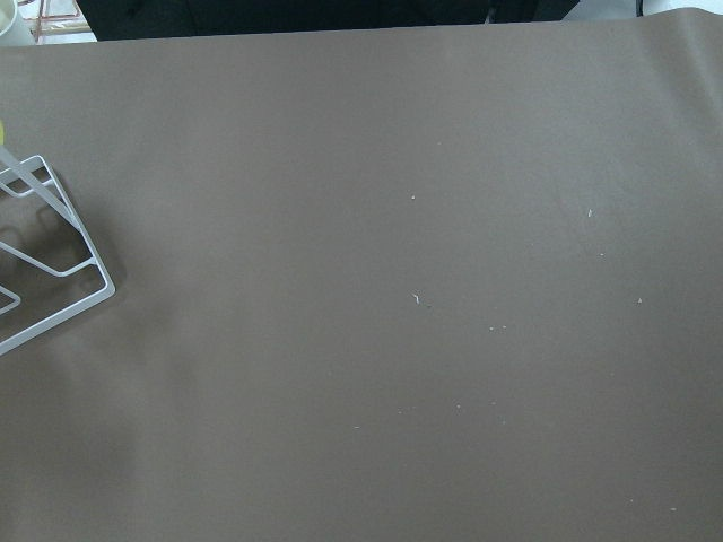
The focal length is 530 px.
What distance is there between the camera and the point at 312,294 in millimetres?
398

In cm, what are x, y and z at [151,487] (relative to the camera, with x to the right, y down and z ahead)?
(-13.9, 14.1, 34.7)

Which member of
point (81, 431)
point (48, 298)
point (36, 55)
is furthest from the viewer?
point (36, 55)

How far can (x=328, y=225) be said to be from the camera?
41.8 centimetres

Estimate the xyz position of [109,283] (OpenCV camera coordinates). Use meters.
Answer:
(-0.182, 0.007, 0.378)

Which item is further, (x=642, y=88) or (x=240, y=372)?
(x=642, y=88)

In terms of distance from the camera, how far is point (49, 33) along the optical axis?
576mm

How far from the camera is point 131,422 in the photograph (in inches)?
14.17

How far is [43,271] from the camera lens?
389 millimetres

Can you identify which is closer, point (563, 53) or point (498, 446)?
point (498, 446)

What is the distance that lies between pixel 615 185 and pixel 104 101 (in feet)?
1.441

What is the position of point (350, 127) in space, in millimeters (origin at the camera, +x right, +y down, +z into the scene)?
(-10, -126, 451)

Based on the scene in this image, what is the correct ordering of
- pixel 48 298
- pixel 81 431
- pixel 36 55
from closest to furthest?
pixel 81 431 → pixel 48 298 → pixel 36 55

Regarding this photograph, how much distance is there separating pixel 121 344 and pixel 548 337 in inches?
12.37

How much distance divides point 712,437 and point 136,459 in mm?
407

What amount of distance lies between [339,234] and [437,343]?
114 mm

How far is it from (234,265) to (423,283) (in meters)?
0.146

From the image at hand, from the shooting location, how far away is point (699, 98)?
0.482 m

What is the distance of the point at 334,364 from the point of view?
15.02 inches

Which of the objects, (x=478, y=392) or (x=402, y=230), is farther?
(x=402, y=230)

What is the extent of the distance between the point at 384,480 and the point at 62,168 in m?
0.347

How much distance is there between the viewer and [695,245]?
1.414 feet

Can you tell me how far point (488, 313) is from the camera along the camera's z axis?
15.79 inches
